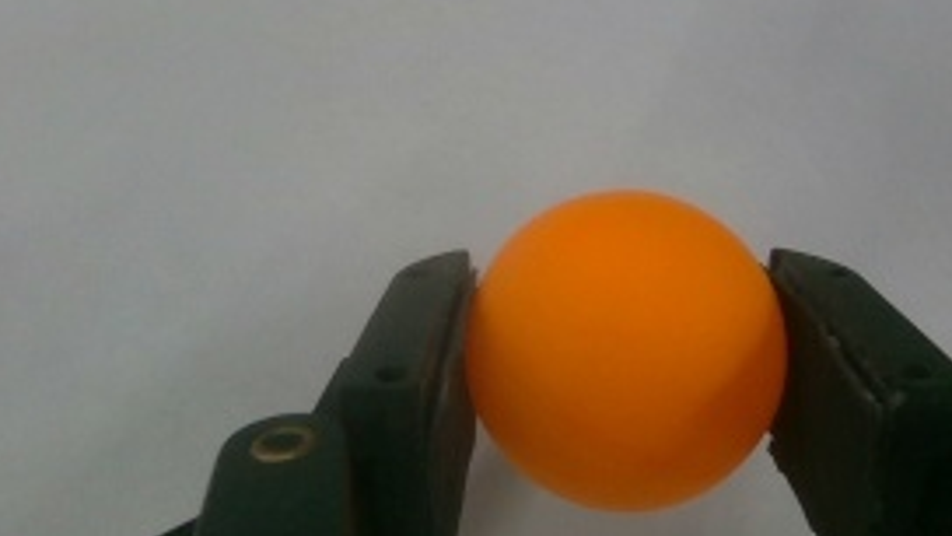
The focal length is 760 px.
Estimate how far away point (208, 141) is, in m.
0.151
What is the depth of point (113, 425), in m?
0.123
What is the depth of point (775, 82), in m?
0.194
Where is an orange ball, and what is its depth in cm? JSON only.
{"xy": [624, 348], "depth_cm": 7.3}
